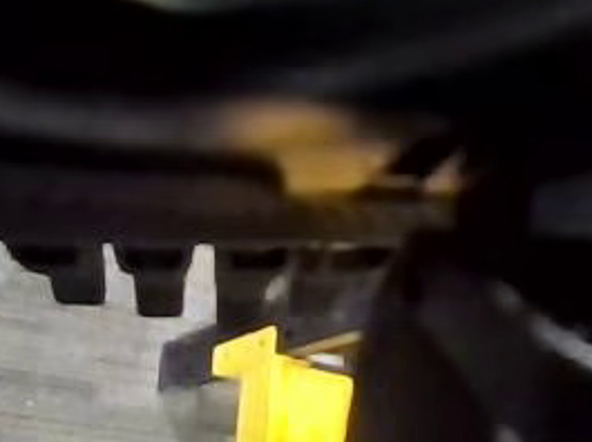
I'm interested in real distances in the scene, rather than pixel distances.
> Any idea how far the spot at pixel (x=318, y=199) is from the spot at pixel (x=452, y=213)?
1.3 cm
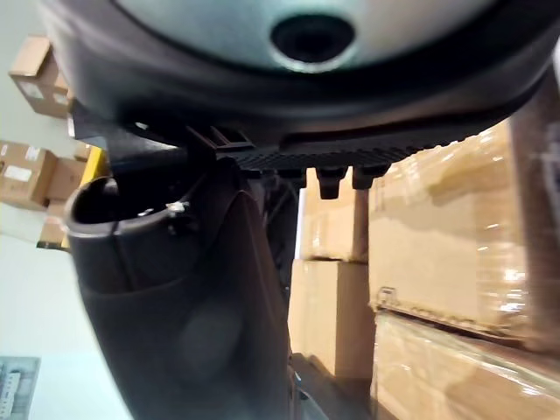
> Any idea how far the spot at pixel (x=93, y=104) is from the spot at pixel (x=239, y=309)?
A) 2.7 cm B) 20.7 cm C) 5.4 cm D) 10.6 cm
C)
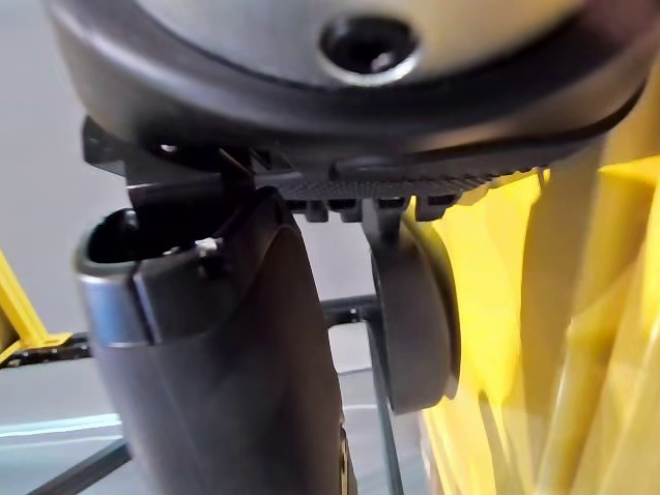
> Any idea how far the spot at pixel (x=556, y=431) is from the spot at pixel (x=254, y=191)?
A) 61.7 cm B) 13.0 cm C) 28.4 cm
B)
